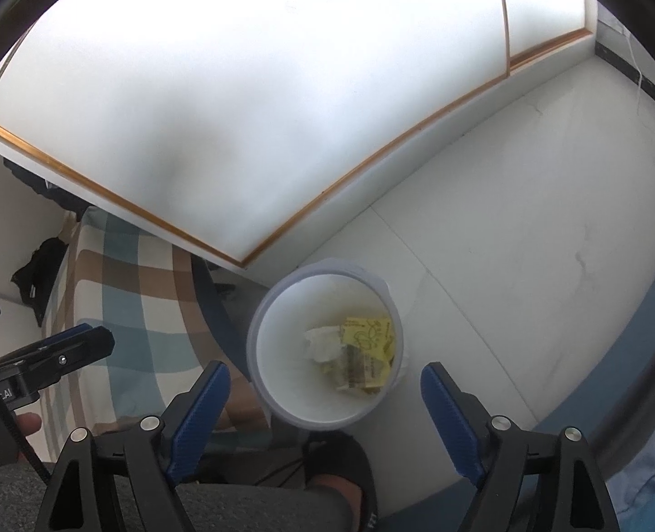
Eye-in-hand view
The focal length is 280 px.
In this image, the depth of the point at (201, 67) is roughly 241 mm.
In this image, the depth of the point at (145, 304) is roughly 336 mm.
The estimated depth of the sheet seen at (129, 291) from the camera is 329 mm.
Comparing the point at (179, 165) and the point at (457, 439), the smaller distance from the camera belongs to the point at (457, 439).
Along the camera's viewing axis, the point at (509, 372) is 387 mm out.
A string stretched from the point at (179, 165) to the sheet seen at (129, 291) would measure 192 mm.
